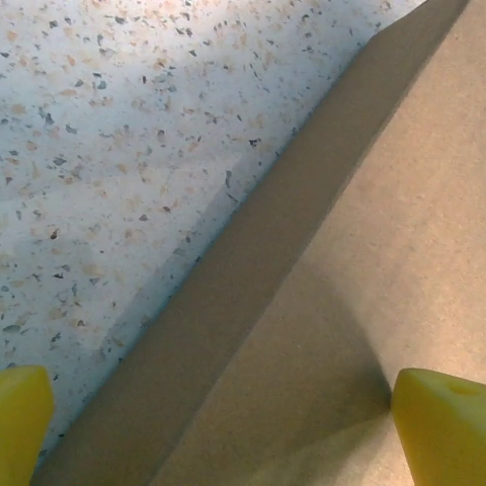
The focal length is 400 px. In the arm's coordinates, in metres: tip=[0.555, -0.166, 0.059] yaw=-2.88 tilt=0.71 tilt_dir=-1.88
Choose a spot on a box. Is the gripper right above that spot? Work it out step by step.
Box: pixel (381, 253)
Where the gripper would land: (220, 387)
Offset right in the image ~ 0.035 m
Offset up in the image ~ 0.032 m
Image right, in the arm's axes = (cos(yaw), sin(yaw)) = (cos(-2.88), sin(-2.88)) = (-0.966, -0.259)
Image up, in the arm's axes = (-sin(yaw), cos(yaw)) = (0.259, -0.966)
Move = offset right * image right + offset up * image up = 0.035 * (-0.966, -0.259) + 0.032 * (0.259, -0.966) = (-0.026, -0.040) m
Target = tip + move = (0.555, -0.166) + (-0.026, -0.040) = (0.529, -0.206) m
Distance to move = sqrt((-0.026)**2 + (-0.040)**2) = 0.048 m
Lined up (within 0.02 m)? 0.048 >= 0.02, so no
